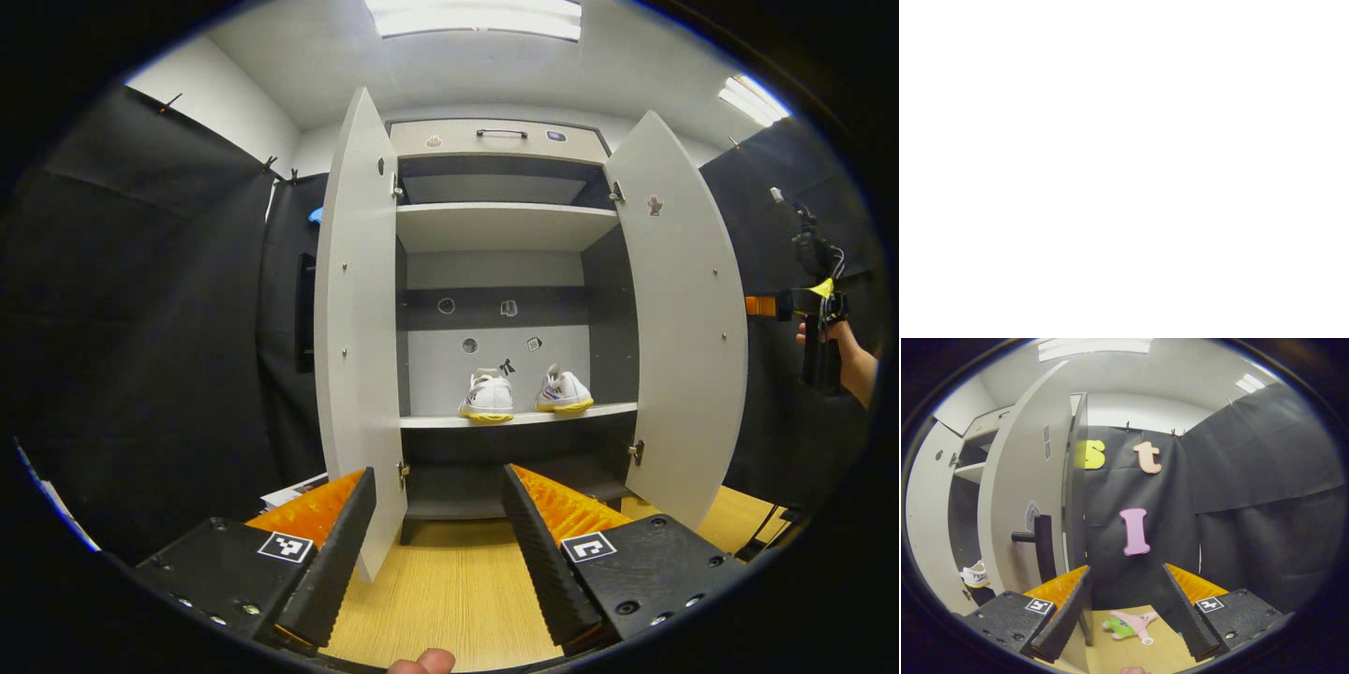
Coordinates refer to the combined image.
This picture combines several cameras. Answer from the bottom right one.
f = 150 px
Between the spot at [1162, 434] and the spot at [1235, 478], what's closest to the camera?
spot at [1235, 478]

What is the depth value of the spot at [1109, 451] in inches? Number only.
40.5

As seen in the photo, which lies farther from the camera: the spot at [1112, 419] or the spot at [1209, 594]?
spot at [1112, 419]

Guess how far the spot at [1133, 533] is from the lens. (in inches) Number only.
36.9

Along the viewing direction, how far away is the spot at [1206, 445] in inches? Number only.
33.4

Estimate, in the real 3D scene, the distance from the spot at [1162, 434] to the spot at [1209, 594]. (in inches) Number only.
51.7

